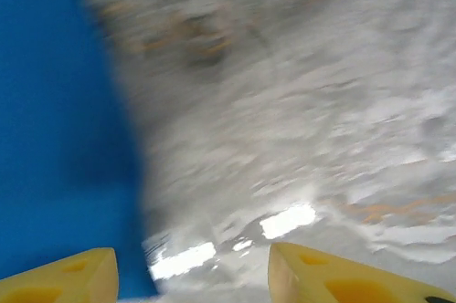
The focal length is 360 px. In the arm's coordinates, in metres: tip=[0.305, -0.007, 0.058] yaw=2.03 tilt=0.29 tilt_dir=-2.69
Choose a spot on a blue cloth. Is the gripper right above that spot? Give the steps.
Blue cloth: pixel (17, 165)
Spot straight below the gripper: (191, 199)
Error right in the image ≈ -0.066 m
Error up in the image ≈ 0.016 m
Image right, in the arm's axes = (cos(yaw), sin(yaw)) = (cos(2.03), sin(2.03)) = (-0.443, 0.896)
Image up, in the arm's axes = (-sin(yaw), cos(yaw)) = (-0.896, -0.443)
Move = error right * image right + error up * image up = -0.066 * (-0.443, 0.896) + 0.016 * (-0.896, -0.443) = (0.015, -0.066) m
Goal = tip + move = (0.305, -0.007) + (0.015, -0.066) = (0.320, -0.073) m
Distance to move = sqrt(0.015^2 + (-0.066)^2) = 0.068 m
Lined up (within 0.02 m)? 0.068 >= 0.02, so no
